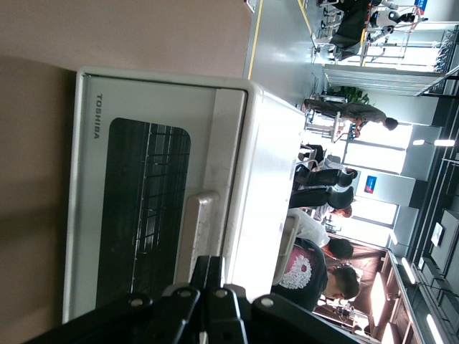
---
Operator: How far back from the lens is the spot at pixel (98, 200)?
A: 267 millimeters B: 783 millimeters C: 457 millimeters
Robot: A
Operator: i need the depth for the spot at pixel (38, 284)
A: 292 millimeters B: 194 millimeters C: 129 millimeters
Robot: A
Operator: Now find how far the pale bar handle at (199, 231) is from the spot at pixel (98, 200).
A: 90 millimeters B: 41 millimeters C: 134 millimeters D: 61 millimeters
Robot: C
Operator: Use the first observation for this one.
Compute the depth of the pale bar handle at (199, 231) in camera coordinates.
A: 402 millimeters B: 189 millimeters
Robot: B
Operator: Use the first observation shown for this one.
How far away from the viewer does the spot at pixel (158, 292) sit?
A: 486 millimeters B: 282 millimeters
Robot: B
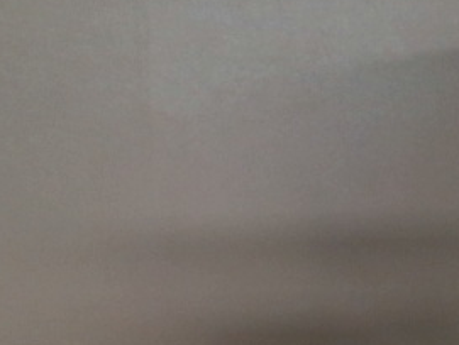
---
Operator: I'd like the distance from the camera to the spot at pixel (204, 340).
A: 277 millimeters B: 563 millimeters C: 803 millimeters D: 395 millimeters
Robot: B
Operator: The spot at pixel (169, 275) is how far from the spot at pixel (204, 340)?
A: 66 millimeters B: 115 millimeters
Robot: A
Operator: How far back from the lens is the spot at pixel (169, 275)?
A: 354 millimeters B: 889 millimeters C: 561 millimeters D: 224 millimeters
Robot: C
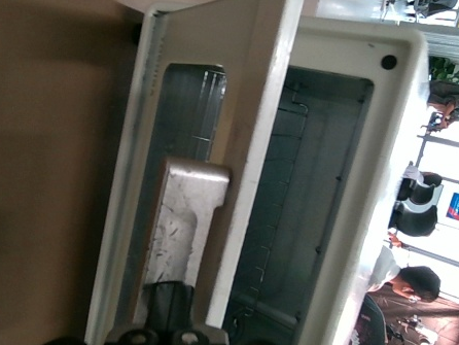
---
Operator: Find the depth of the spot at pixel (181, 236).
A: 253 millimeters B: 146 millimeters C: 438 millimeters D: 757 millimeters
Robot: B
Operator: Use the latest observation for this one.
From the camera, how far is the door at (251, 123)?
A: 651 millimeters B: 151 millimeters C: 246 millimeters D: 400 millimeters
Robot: B
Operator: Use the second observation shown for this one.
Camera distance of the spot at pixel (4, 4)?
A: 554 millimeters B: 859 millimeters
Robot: A
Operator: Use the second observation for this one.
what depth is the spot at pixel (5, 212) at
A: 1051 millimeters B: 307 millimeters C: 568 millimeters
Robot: C
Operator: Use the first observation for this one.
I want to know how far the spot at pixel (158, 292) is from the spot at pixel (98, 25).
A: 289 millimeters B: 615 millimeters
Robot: A
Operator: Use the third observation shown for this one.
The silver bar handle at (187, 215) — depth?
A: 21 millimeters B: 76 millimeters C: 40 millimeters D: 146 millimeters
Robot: D
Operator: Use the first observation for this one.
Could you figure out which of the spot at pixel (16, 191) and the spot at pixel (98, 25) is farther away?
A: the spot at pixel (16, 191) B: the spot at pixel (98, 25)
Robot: B
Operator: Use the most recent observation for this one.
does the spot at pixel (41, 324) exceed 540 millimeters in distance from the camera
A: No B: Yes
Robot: A
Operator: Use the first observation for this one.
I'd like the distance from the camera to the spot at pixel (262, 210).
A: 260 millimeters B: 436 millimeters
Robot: A
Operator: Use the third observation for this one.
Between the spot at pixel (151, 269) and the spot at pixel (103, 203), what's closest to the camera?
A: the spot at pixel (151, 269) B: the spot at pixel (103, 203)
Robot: A
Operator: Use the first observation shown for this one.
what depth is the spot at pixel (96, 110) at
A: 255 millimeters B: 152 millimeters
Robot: A
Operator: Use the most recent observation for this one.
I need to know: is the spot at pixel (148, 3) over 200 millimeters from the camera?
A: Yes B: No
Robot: A
